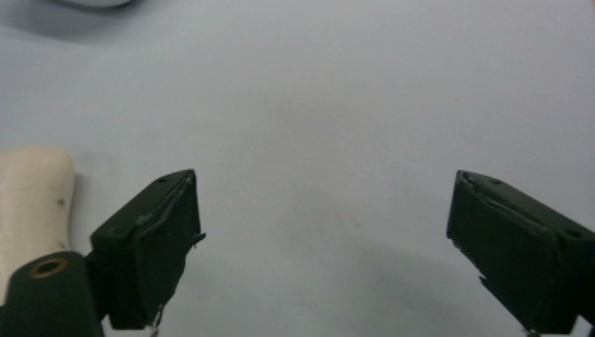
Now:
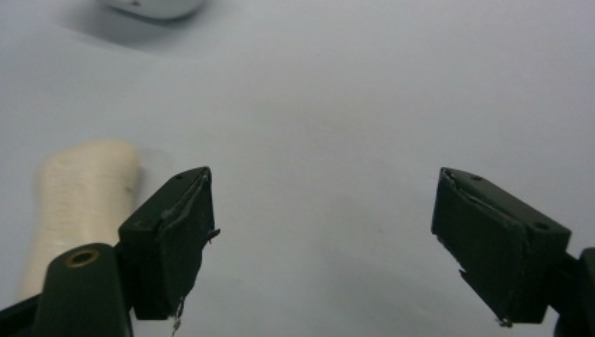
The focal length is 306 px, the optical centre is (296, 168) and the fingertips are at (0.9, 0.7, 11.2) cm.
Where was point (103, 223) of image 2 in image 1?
[23, 245]
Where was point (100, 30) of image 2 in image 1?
[32, 23]
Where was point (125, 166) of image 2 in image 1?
[56, 174]
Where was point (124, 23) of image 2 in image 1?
[59, 14]
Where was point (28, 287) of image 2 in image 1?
out of view
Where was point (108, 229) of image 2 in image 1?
[30, 250]
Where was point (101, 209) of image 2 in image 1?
[22, 228]
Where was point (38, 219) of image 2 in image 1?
out of view
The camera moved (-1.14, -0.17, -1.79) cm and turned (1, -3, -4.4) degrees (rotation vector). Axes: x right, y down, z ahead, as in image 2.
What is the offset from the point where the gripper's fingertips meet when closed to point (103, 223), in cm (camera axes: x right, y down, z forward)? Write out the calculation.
In image 1: (23, 245)
Lens distortion: small
Without the rotation = (23, 245) rotated by (-1, 3, 4.4) degrees = (45, 227)
Parallax in x = 45 − 103 = -58 px
Pixels from centre = 45 − 296 = -251 px
Depth = (focal length × move right − pixels from centre × move ahead) / parallax = (306 × (-1.14) − (-251) × (-1.79)) / (-58) = (-348.84 − 449.29) / (-58) = -798.13 / (-58) = 13.8 cm
Right of the camera = (x − centre x) × depth / focal length = (103 − 296) × 13.8 / 306 = -8.7 cm
Down from the camera = (y − centre y) × depth / focal length = (223 − 168) × 13.8 / 306 = 2.5 cm
Offset = (right, down, depth) − fingertips = (-8.7, 2.5, 13.8) − (0.9, 0.7, 11.2) = (-9.6, 1.8, 2.6) cm
Between the fingers? no
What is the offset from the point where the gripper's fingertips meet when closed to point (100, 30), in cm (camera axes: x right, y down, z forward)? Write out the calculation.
In image 1: (32, 23)
Lens distortion: small
Without the rotation = (32, 23) rotated by (-1, 3, 4.4) degrees = (72, 17)
Parallax in x = 72 − 100 = -28 px
Pixels from centre = 72 − 296 = -224 px
Depth = (focal length × move right − pixels from centre × move ahead) / parallax = (306 × (-1.14) − (-224) × (-1.79)) / (-28) = (-348.84 − 400.96) / (-28) = -749.8 / (-28) = 26.8 cm
Right of the camera ≈ -17.4 cm
Down from the camera ≈ -12.2 cm
Offset = (right, down, depth) − fingertips = (-17.4, -12.2, 26.8) − (0.9, 0.7, 11.2) = (-18.3, -12.9, 15.6) cm
Between the fingers? no
